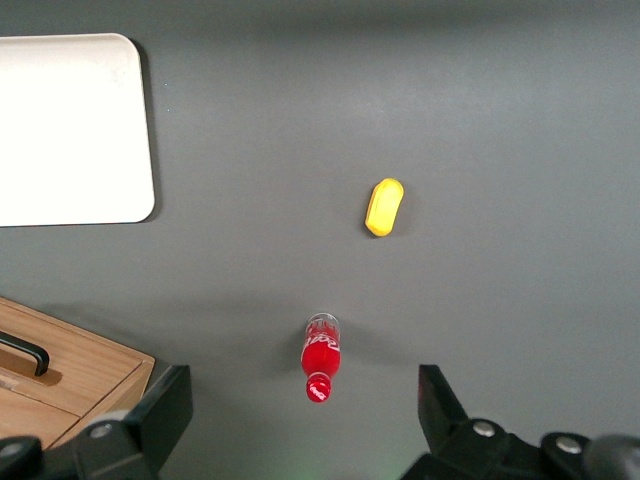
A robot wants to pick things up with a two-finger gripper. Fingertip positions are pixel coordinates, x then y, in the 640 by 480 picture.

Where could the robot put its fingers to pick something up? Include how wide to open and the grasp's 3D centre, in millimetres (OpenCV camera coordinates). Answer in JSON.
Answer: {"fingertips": [[293, 373], [345, 381]], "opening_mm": 63, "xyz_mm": [-6, 165, 461]}

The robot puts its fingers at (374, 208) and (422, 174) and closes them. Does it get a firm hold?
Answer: No

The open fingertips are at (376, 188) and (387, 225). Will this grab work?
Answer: No

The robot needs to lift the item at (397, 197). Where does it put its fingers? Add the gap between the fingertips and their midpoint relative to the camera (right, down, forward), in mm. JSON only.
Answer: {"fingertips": [[362, 200], [399, 211]], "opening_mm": 58, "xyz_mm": [84, -51, 569]}

